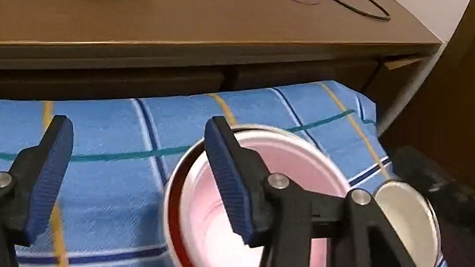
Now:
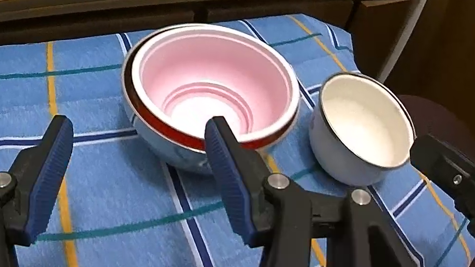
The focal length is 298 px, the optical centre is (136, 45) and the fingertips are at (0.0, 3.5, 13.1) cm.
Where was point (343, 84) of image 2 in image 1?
[384, 192]
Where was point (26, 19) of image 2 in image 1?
[22, 69]
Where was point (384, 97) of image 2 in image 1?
[417, 202]
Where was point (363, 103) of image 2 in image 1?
[395, 206]
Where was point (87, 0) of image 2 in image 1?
[101, 56]
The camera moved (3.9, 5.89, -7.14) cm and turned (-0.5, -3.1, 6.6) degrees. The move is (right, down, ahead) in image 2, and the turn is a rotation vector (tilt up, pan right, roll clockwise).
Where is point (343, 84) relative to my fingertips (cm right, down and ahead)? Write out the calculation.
In image 1: (384, 192)
Lens distortion: too large to triangulate
Depth by eye ≈ 21.9 cm
Right of the camera ≈ 18.6 cm
Down from the camera ≈ 3.6 cm
Offset = (right, down, depth) - fingertips = (18.6, 3.6, 21.9) - (0.0, 3.5, 13.1) = (18.6, 0.1, 8.8) cm
If I closed now, would that point be between the fingertips? no
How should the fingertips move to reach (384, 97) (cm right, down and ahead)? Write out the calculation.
In image 1: (417, 202)
Lens distortion: too large to triangulate
Depth by eye ≈ 19.9 cm
Right of the camera ≈ 22.8 cm
Down from the camera ≈ 4.8 cm
Offset = (right, down, depth) - fingertips = (22.8, 4.8, 19.9) - (0.0, 3.5, 13.1) = (22.8, 1.3, 6.8) cm
If I closed now, would that point be between the fingertips? no
